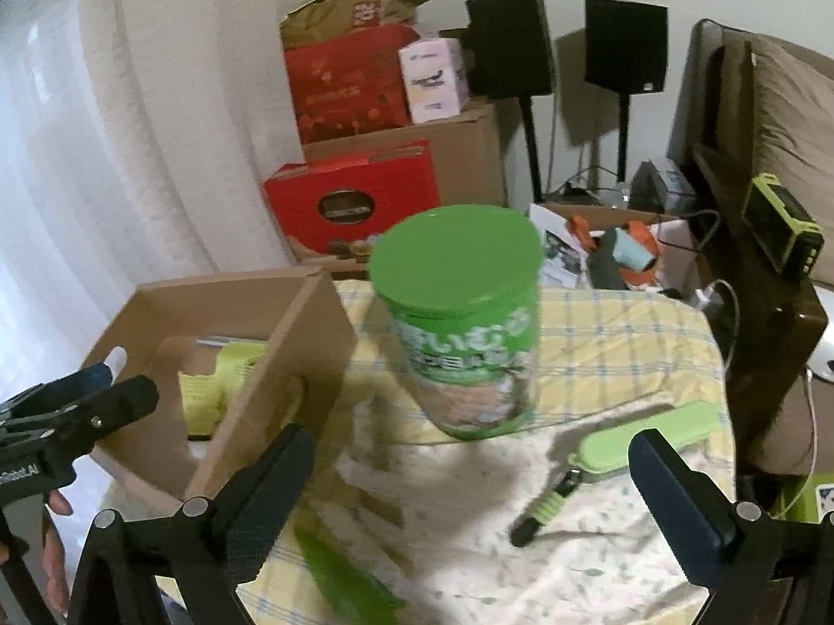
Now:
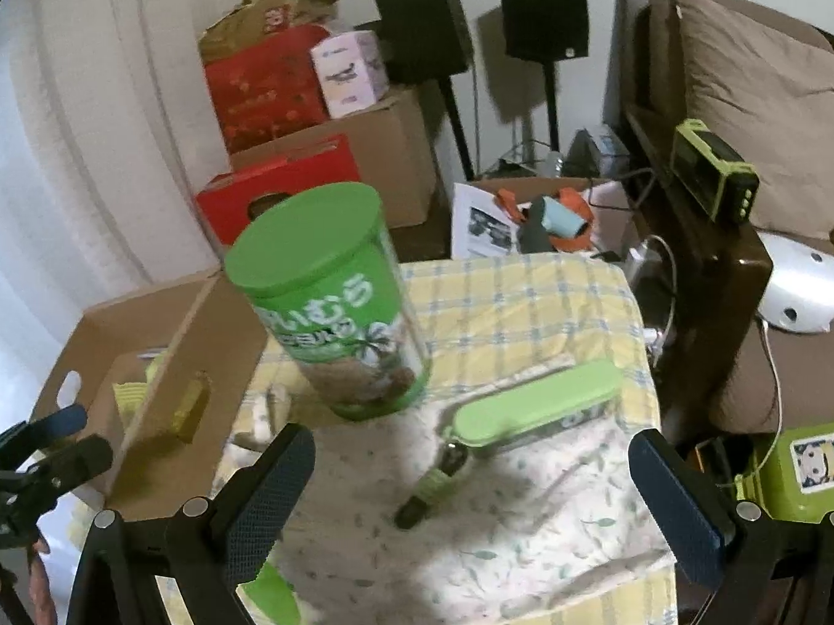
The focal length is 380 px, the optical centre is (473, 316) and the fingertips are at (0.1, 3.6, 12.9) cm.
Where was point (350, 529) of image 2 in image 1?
[469, 547]
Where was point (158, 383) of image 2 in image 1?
[255, 385]
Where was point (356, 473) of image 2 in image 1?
[471, 493]
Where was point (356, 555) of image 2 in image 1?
[476, 573]
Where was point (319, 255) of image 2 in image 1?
[488, 285]
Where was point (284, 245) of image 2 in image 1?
[444, 266]
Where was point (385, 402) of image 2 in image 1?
[500, 424]
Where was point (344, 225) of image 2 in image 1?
[511, 254]
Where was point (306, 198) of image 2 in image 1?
[450, 219]
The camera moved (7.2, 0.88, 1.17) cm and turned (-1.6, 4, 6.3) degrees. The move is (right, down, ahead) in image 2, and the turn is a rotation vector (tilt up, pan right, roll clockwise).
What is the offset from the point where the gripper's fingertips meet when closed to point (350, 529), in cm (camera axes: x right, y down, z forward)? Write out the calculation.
Match in image 1: (469, 547)
Lens distortion: too large to triangulate
Depth by eye ≈ 19.0 cm
Right of the camera ≈ -7.3 cm
Down from the camera ≈ 12.6 cm
Offset = (right, down, depth) - fingertips = (-7.3, 12.6, 19.0) - (0.1, 3.6, 12.9) = (-7.4, 9.0, 6.1) cm
Would closing now pinch that exact spot? no
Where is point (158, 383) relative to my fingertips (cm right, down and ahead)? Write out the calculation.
Match in image 1: (255, 385)
Lens distortion: too large to triangulate
Depth by eye ≈ 19.9 cm
Right of the camera ≈ -22.6 cm
Down from the camera ≈ 4.8 cm
Offset = (right, down, depth) - fingertips = (-22.6, 4.8, 19.9) - (0.1, 3.6, 12.9) = (-22.7, 1.2, 7.0) cm
Would closing now pinch that exact spot? no
